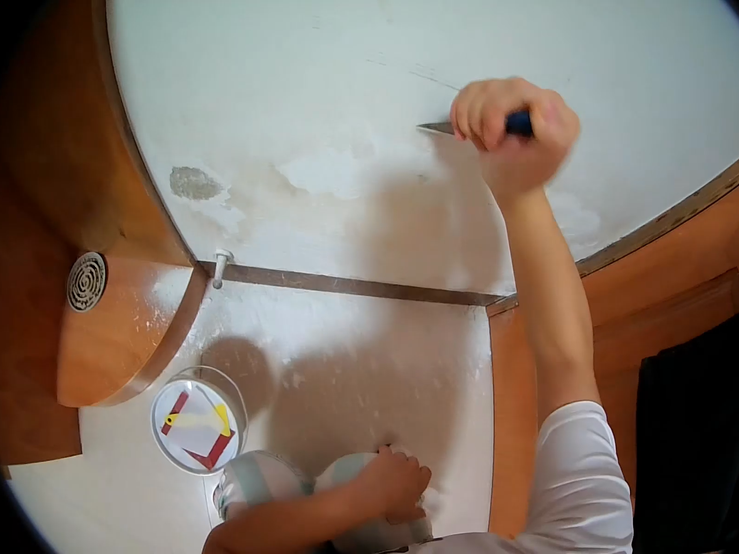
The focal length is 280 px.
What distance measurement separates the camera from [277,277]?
0.621 meters

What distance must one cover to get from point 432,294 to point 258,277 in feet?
1.414

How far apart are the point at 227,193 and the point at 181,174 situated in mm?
74

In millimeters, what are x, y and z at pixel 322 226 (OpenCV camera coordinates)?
(-73, -78, 431)

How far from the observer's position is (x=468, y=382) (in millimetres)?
721

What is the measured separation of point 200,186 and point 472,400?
0.802 meters

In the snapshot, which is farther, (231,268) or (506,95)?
(231,268)

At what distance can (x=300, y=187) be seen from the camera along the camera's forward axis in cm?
33.8

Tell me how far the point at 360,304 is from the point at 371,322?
0.171 ft

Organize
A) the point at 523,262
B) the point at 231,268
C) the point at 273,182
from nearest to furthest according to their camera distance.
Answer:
1. the point at 523,262
2. the point at 273,182
3. the point at 231,268

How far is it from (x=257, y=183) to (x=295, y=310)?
1.313ft

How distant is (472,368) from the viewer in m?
0.739

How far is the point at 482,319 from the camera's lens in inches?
31.52

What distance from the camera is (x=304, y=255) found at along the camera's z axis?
1.749ft

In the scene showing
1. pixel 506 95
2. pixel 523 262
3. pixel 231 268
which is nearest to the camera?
pixel 506 95

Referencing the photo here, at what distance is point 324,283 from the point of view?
2.155ft

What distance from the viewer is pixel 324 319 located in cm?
67.4

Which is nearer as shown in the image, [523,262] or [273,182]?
[523,262]

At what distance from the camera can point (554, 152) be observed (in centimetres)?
10.5

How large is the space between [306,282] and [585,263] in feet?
2.091

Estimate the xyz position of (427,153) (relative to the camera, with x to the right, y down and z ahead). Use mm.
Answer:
(61, -132, 278)

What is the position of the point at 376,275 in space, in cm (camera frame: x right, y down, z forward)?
(1.5, -0.2, 62.2)
